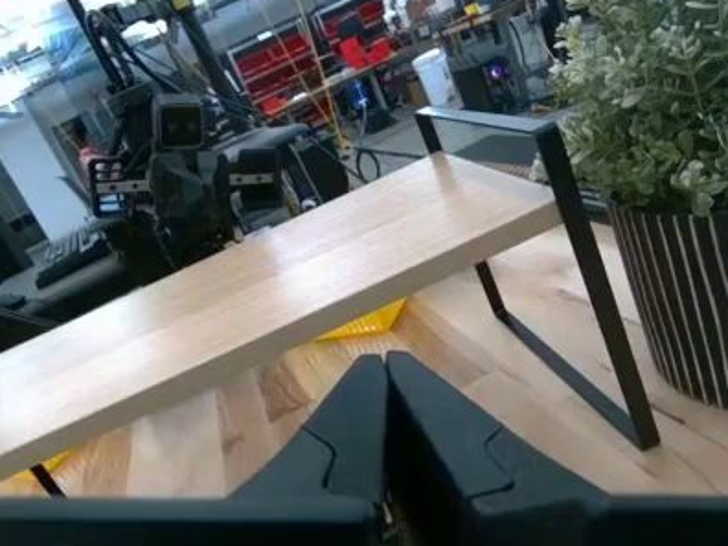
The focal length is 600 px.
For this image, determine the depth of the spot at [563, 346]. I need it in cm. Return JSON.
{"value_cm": 42.7}
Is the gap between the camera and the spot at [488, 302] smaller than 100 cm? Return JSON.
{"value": true}
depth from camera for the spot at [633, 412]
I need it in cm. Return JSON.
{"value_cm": 31.3}
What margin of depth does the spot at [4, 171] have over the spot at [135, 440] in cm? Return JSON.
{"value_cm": 235.3}
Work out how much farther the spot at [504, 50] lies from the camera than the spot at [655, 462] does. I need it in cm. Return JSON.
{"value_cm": 284.6}
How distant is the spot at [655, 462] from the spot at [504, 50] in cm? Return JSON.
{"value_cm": 316.4}
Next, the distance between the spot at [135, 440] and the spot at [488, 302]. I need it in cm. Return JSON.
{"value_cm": 35.0}
